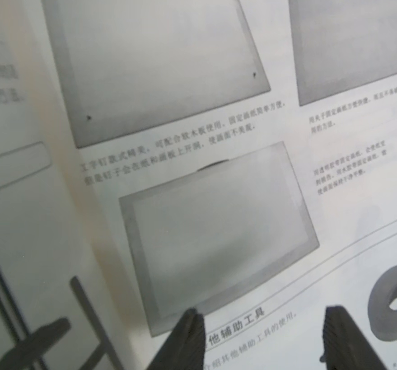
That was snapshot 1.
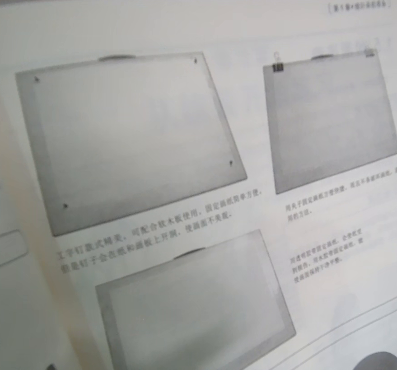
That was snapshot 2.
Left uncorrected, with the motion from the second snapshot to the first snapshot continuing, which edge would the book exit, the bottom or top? Top.
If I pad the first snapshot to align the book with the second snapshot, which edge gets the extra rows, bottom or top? Top.
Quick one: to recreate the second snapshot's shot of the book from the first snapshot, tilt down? No.
